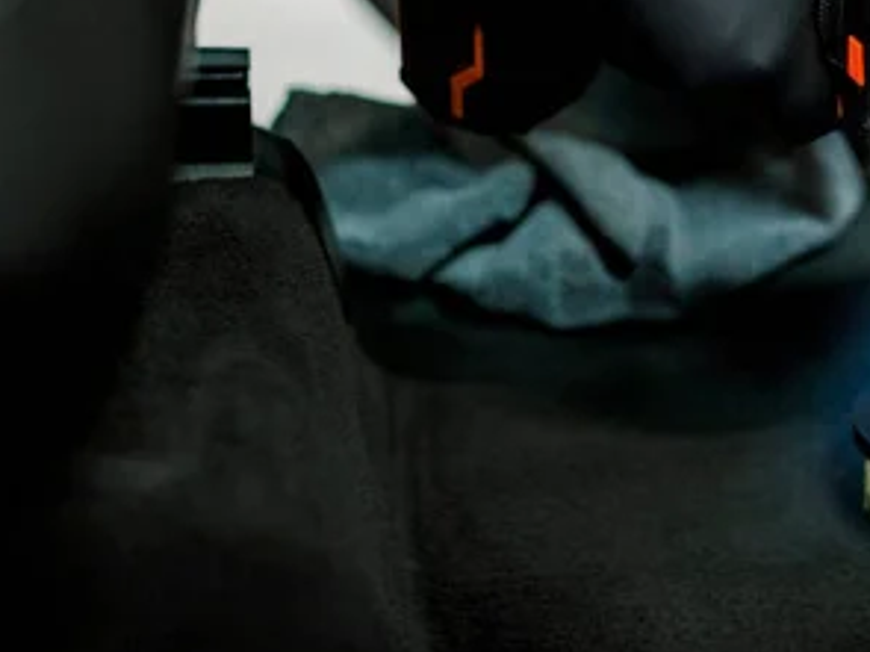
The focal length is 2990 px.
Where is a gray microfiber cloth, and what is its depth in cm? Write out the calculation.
Location: (558, 210)
Endpoints: (275, 128), (830, 240)
Apparent size = sqrt((830 - 275)^2 + (240 - 128)^2) = 566 px
True size: about 26.7 cm
Depth = focal length * true size / apparent size = 2990 * 26.7 / 566 = 141.0 cm
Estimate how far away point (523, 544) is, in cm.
119.4
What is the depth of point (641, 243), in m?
1.389
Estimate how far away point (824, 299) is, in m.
1.390
